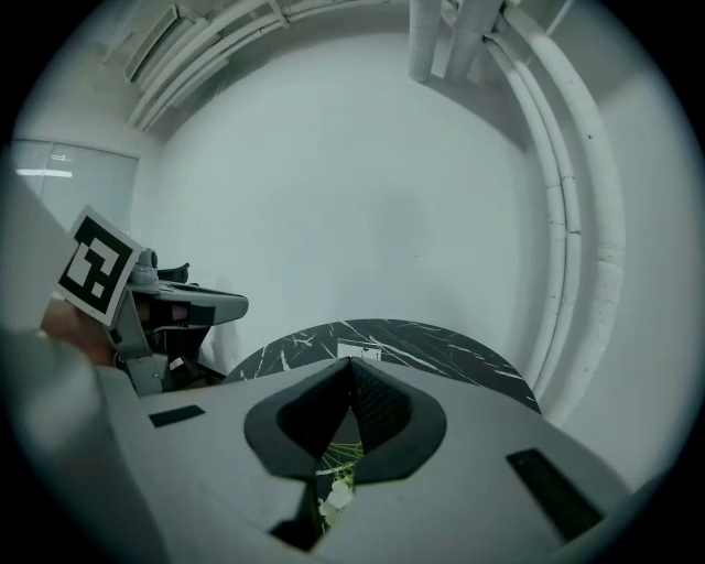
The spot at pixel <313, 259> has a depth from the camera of 80.0cm.
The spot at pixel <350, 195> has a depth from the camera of 71.3cm.
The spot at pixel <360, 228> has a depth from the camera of 72.4cm.
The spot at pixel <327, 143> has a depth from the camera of 69.6cm.
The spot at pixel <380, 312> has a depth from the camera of 75.1cm.
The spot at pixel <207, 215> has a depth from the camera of 96.9cm.
